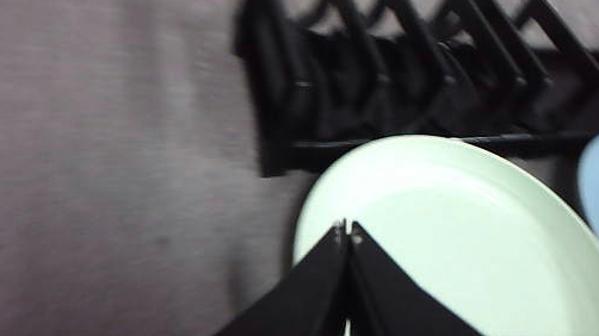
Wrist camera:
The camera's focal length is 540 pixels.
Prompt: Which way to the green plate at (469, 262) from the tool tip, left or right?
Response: right

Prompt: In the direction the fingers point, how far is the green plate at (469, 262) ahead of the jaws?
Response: ~0.171 m

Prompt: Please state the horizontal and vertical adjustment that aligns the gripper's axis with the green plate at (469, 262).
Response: right by 0.076 m / down by 0.122 m

